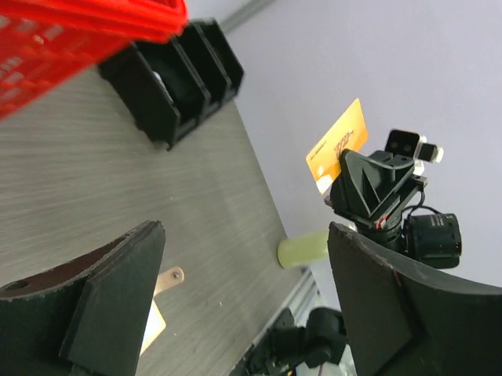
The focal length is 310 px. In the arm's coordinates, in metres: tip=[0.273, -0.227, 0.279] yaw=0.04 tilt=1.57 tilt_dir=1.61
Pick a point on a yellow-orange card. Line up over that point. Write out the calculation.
Yellow-orange card: pixel (347, 133)
Spot straight below the gripper: (1, 323)
Error right in the picture ~ 0.113 m
Error up in the picture ~ 0.152 m
Picture right, in the arm's axes = (cos(yaw), sin(yaw)) = (cos(0.04), sin(0.04)) = (0.999, 0.040)
Picture up, in the arm's axes = (-sin(yaw), cos(yaw)) = (-0.040, 0.999)
Move = error right * picture right + error up * picture up = 0.113 * (0.999, 0.040) + 0.152 * (-0.040, 0.999) = (0.107, 0.156) m
Target = tip + move = (0.273, -0.227) + (0.107, 0.156) = (0.380, -0.071) m
Length of the move = sqrt(0.107**2 + 0.156**2) = 0.189 m
Lined up before moving (within 0.02 m)? 0.189 >= 0.02, so no
